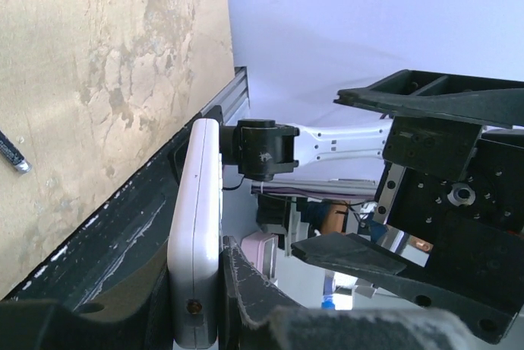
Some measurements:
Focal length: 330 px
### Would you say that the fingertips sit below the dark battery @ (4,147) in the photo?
yes

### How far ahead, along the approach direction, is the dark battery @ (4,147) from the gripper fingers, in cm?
8.9 cm

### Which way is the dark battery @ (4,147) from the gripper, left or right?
left

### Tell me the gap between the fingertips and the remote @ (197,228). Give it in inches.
1.7 in

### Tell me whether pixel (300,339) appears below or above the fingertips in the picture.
below

